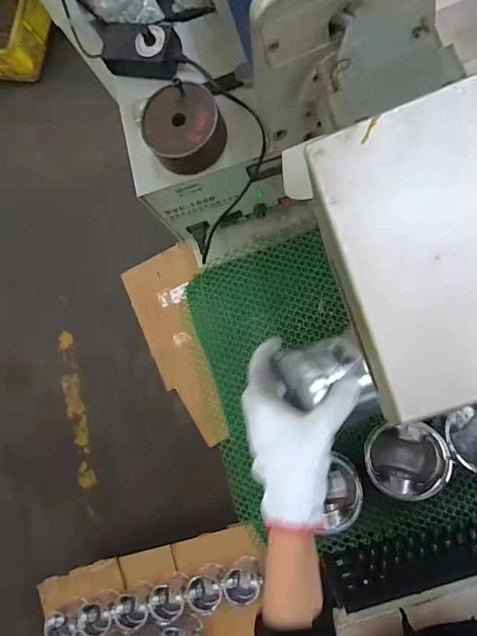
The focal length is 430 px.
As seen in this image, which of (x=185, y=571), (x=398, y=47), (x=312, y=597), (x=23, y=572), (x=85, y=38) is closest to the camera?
(x=398, y=47)

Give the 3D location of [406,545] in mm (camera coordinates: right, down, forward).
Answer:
(245, 332, 564)

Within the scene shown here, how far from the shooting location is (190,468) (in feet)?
5.747

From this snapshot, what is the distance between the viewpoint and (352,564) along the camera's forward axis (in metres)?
0.576

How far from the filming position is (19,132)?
6.663ft

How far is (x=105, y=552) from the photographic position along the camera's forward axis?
60.55 inches

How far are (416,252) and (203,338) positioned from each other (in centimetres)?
50.9

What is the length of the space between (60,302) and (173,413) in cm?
73.6

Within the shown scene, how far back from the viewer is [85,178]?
7.244ft

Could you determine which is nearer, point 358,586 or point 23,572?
point 358,586

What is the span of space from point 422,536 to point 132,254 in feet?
6.822

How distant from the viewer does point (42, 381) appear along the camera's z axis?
173.6 cm

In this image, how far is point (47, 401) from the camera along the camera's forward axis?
1689 millimetres

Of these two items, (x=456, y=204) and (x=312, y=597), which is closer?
(x=456, y=204)

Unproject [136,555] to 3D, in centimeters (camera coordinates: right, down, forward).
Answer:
(-27.8, 66.0, 113.9)

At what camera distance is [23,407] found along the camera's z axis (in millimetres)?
1703

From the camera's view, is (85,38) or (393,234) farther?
(85,38)

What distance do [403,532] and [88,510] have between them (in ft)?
4.372

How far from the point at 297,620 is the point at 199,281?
0.473 m

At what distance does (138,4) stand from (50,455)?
4.431 feet

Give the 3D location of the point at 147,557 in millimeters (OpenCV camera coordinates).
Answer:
(-245, 658, 1127)

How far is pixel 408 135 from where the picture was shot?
0.159 metres

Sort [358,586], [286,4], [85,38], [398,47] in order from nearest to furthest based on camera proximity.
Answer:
[398,47], [286,4], [358,586], [85,38]
